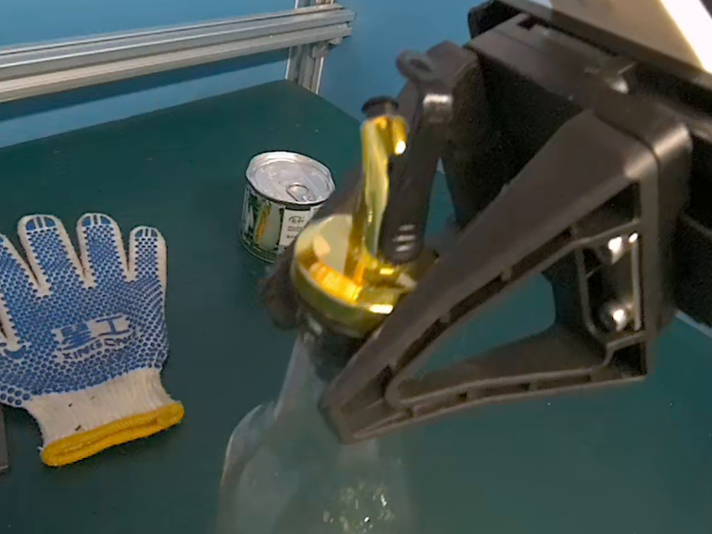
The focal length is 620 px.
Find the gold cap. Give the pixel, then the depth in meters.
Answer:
[353,272], 0.131 meters

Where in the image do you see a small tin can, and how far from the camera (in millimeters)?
(284, 204), 515 millimeters

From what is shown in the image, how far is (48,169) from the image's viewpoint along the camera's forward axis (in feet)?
1.870

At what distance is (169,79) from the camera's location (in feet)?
2.227

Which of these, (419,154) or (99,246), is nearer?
(419,154)

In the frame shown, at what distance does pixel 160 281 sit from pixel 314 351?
37.4cm

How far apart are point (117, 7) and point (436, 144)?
0.574 m

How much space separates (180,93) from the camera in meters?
0.702

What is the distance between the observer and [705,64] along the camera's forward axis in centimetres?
11.3

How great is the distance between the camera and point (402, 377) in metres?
0.123

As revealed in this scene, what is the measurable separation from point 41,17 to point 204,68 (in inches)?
6.44

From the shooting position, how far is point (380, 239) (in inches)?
5.03

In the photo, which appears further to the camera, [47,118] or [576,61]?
[47,118]

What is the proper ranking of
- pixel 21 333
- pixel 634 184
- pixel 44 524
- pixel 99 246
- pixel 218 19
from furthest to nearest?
pixel 218 19 → pixel 99 246 → pixel 21 333 → pixel 44 524 → pixel 634 184

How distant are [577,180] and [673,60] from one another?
0.034 m

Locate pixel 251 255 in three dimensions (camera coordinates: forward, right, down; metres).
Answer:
(0.544, -0.081, -0.009)

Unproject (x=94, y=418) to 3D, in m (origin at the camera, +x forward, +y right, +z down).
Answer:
(0.400, -0.145, 0.081)

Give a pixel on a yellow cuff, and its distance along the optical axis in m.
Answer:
[114,433], 0.395 m

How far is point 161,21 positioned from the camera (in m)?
0.657

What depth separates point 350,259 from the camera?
5.19 inches
